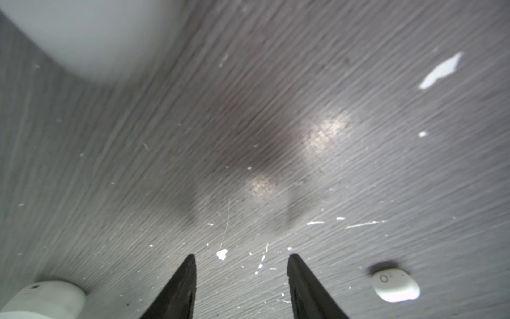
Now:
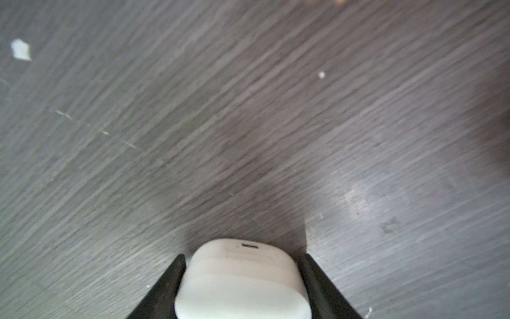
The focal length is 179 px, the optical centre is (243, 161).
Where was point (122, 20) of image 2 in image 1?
out of view
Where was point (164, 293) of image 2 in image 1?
on the gripper
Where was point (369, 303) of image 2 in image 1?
out of view
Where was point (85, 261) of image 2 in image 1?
out of view
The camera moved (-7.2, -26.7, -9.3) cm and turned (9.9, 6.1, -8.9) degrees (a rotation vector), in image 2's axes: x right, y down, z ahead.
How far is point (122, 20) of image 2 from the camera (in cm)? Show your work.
In image 1: out of view, so can't triangulate
Depth by eye ≈ 6.7 cm
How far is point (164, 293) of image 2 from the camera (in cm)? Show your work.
In image 1: it moves with the camera, so can't triangulate
Depth by eye ≈ 6.6 cm
